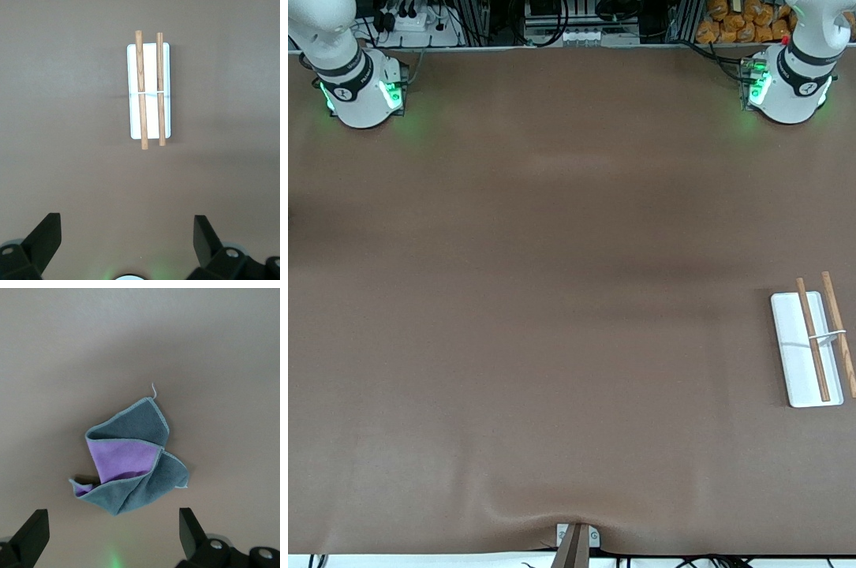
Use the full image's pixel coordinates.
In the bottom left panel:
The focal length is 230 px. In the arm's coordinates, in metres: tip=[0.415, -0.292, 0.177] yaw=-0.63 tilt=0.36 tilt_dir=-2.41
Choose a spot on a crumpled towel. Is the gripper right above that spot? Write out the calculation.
Crumpled towel: pixel (131, 463)
Spot straight below the gripper: (130, 412)
Offset right in the image ≈ 0.002 m
Offset up in the image ≈ -0.085 m
Image right, in the arm's axes = (cos(yaw), sin(yaw)) = (cos(-0.63), sin(-0.63)) = (0.808, -0.589)
Image up, in the arm's axes = (-sin(yaw), cos(yaw)) = (0.589, 0.808)
Move = offset right * image right + offset up * image up = 0.002 * (0.808, -0.589) + (-0.085) * (0.589, 0.808) = (-0.048, -0.070) m
Goal = tip + move = (0.415, -0.292) + (-0.048, -0.070) = (0.367, -0.362) m
Length of the move = sqrt((-0.048)^2 + (-0.070)^2) = 0.085 m
Lined up (within 0.02 m)? 0.085 >= 0.02, so no
